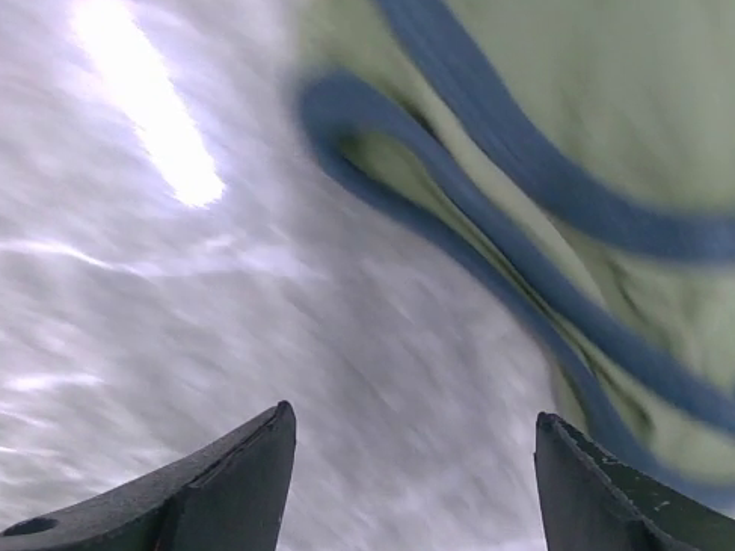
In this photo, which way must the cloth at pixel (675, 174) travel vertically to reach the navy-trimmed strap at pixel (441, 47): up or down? up
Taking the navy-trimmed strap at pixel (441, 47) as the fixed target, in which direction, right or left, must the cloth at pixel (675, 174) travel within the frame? left
